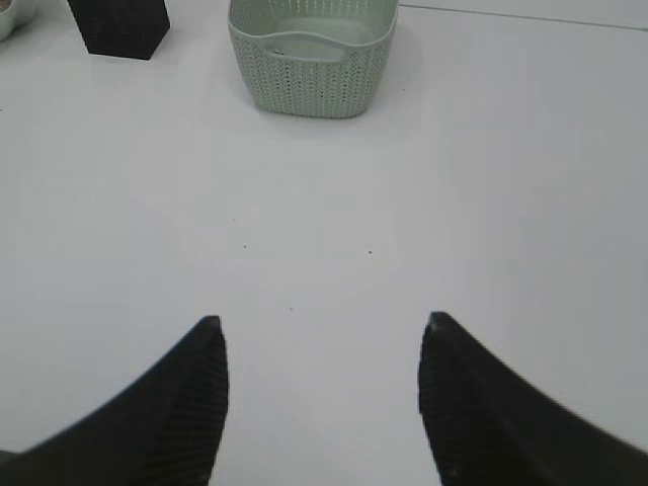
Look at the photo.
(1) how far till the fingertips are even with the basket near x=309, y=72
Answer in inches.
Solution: Approximately 14.1 in
